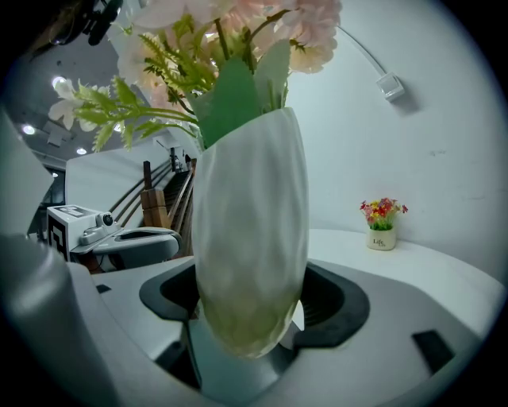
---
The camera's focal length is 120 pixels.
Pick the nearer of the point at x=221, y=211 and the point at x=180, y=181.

The point at x=221, y=211, it seems.

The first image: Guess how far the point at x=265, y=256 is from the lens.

About 7.1 cm from the camera.

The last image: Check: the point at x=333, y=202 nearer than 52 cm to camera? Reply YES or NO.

NO.

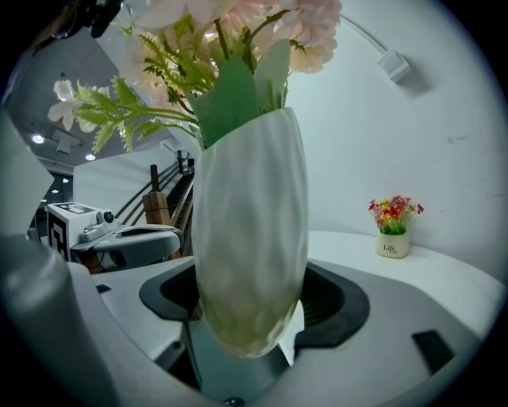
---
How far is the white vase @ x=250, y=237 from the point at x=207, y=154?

That's roughly 4.6 cm.

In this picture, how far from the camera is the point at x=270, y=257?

The depth is 5.3 cm.

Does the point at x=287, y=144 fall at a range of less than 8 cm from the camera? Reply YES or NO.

YES.

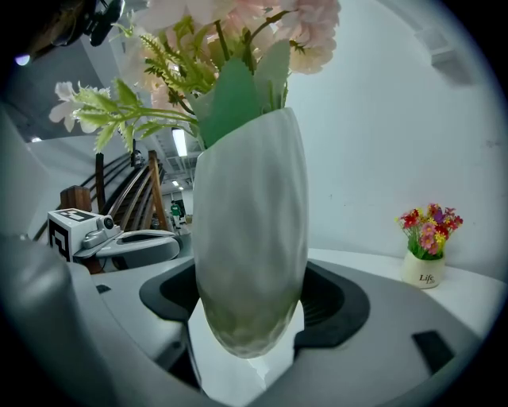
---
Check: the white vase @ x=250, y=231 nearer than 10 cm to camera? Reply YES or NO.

YES.

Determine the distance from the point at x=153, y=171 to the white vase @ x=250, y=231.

Straight line: 302.1 cm.

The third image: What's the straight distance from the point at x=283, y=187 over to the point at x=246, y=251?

About 4.6 cm, straight-line.

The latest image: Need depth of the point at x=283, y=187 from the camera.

7.4 cm from the camera.

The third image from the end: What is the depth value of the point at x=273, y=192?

Approximately 7.4 cm.

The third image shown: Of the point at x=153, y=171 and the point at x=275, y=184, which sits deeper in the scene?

The point at x=153, y=171, it's more distant.

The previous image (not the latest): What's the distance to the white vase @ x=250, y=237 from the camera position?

Approximately 5.3 cm.

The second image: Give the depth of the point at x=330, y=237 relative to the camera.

57.2 cm.

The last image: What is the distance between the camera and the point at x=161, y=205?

Looks like 222.0 cm.

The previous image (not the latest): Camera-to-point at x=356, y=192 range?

Estimated at 46.2 cm.

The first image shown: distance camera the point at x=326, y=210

Its depth is about 74.1 cm.

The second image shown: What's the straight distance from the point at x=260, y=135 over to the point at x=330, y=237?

Roughly 70.4 cm in a straight line.

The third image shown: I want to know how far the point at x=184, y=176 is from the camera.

Somewhere near 339.0 cm.

